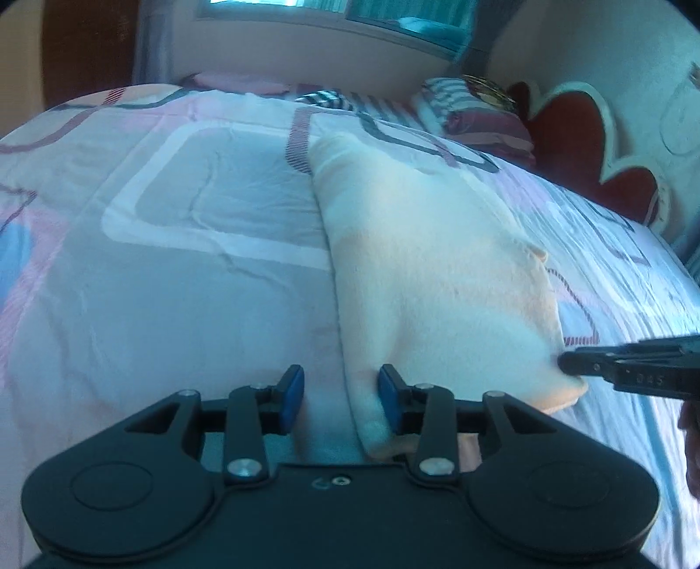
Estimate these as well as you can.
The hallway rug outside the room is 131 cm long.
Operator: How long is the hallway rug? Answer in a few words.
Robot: 131 cm long
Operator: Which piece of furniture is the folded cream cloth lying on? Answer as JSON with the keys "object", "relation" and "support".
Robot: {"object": "folded cream cloth", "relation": "on", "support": "bed"}
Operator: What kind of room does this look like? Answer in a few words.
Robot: A bedroom
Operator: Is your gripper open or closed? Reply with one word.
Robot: Open
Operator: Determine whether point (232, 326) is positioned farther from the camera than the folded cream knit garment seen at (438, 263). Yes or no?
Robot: no
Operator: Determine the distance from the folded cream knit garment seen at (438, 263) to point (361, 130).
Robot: 32.2 centimetres
